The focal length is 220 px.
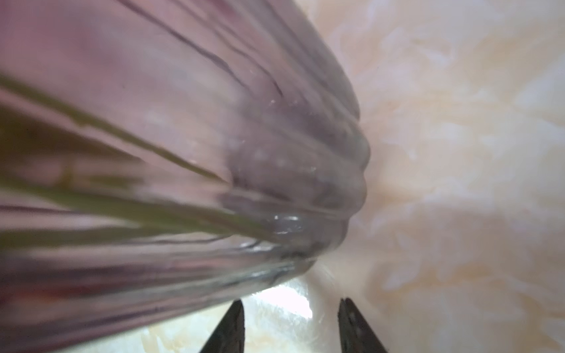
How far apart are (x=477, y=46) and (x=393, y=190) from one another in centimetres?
7.0

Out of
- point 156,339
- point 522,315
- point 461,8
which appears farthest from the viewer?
point 156,339

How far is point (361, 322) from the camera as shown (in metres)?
0.073

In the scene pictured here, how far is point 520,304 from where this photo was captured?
0.083m

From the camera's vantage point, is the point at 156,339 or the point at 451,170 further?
the point at 156,339

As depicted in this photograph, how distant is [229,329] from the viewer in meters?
0.075

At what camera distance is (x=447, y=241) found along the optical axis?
0.313ft

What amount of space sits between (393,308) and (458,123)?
0.086 m

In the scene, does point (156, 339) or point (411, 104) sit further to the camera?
point (156, 339)

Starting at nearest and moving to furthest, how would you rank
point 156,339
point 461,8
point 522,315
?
point 522,315 → point 461,8 → point 156,339

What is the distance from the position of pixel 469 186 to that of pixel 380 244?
0.045 meters

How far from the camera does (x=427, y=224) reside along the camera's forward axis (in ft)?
0.326

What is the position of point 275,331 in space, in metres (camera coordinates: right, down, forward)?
(-0.004, 0.083, 0.124)

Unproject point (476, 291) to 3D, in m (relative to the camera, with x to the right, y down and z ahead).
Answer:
(0.081, 0.045, 0.089)

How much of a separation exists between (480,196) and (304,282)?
0.091 m

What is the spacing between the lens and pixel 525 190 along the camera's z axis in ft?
0.283

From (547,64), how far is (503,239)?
0.227 feet

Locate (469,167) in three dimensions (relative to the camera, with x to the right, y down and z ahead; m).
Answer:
(0.082, -0.003, 0.095)

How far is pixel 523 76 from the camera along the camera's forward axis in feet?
0.299

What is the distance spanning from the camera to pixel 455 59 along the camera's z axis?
0.102 metres

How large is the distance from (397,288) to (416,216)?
0.033 m

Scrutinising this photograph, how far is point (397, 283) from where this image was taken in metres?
0.102
